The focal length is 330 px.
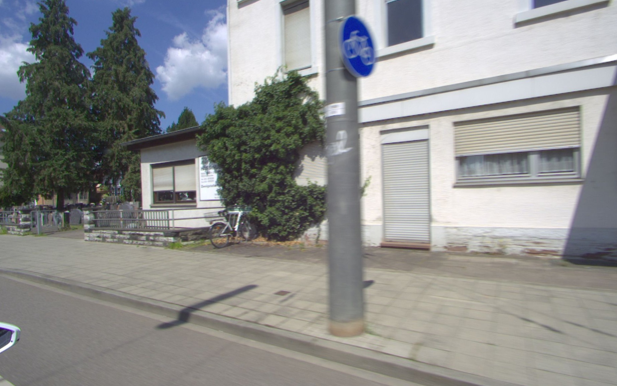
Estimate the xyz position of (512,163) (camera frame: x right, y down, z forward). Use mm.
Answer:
(6638, -918, 10653)

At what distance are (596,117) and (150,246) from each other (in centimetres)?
1075

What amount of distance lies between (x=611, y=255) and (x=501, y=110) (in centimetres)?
318

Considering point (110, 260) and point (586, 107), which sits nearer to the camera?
point (586, 107)

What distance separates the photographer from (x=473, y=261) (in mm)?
6329

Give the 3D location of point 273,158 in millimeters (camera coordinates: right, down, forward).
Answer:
(-1014, -948, 9500)

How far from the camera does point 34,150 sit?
69.9ft

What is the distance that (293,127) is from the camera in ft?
29.7

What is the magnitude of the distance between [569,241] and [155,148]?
13.0m

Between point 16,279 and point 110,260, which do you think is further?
point 110,260

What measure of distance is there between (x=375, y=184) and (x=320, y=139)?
190 centimetres

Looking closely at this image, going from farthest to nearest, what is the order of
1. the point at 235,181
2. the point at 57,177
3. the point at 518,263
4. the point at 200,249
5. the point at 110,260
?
the point at 57,177
the point at 235,181
the point at 200,249
the point at 110,260
the point at 518,263

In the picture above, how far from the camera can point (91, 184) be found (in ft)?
80.4

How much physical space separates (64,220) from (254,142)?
1308 cm

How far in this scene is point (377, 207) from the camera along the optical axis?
8.05 meters

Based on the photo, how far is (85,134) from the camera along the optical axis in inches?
951

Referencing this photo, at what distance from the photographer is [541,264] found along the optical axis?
19.1ft

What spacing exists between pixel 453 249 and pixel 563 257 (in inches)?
75.0

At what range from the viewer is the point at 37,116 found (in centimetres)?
2292

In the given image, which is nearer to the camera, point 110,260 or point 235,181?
point 110,260

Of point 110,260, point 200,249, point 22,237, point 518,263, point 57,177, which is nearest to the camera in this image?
point 518,263

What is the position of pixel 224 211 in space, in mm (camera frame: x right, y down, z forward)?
(-2243, 470, 8834)

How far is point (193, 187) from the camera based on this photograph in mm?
11768
